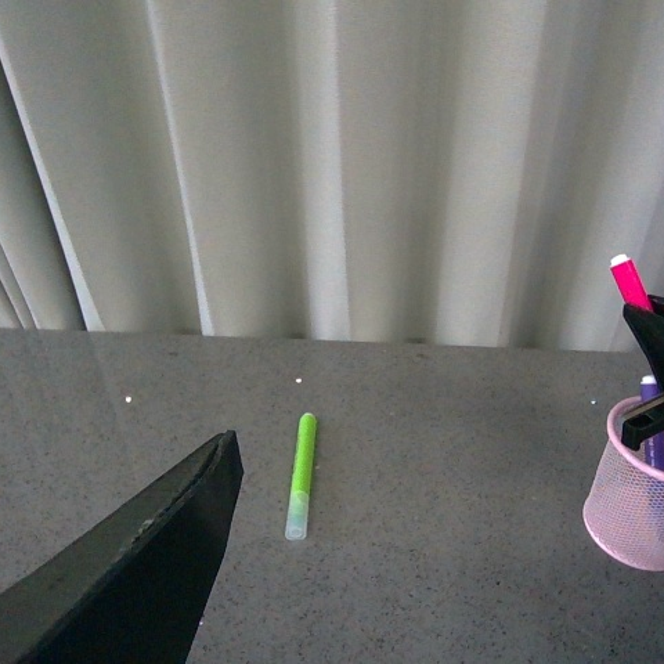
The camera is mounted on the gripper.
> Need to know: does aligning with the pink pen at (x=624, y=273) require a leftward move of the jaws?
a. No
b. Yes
a. No
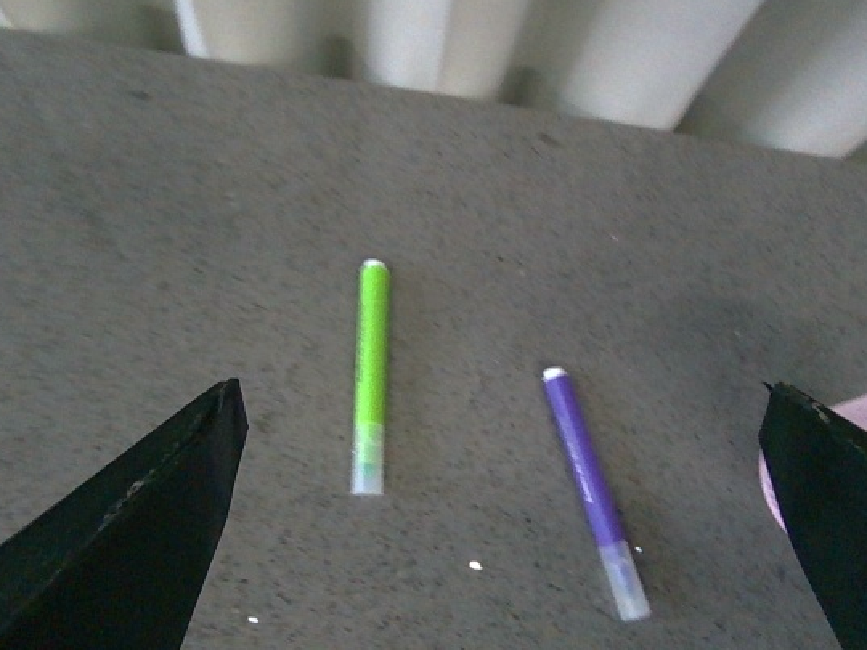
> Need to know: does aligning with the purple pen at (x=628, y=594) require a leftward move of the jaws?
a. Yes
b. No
b. No
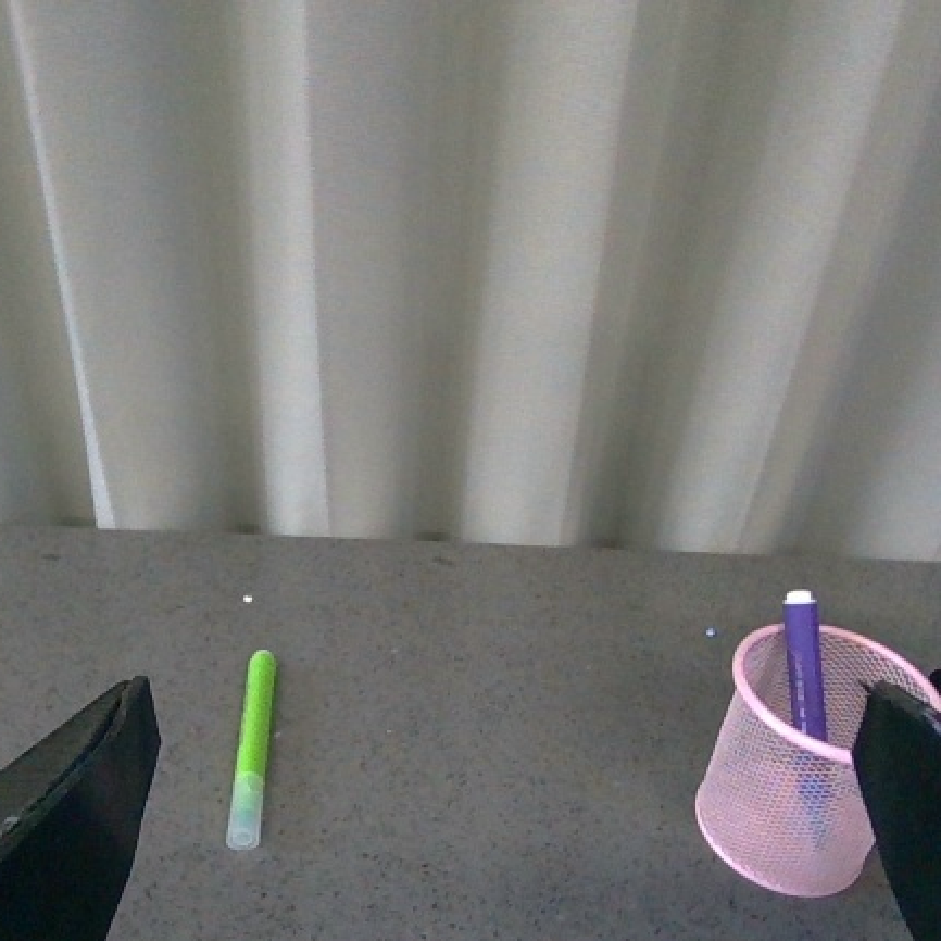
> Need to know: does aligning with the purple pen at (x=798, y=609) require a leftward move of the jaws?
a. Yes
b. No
b. No
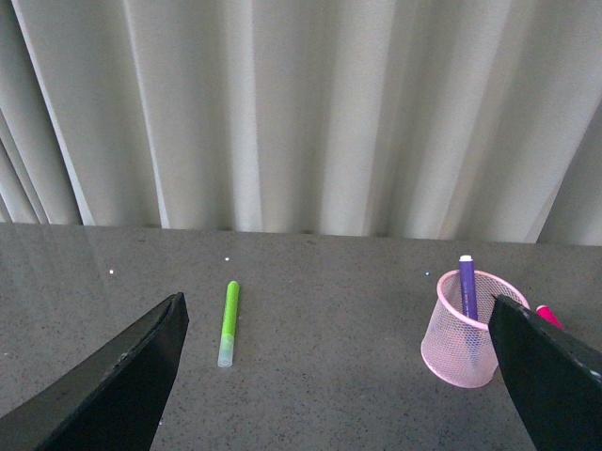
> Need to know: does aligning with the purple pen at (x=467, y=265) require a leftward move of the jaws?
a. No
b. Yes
a. No
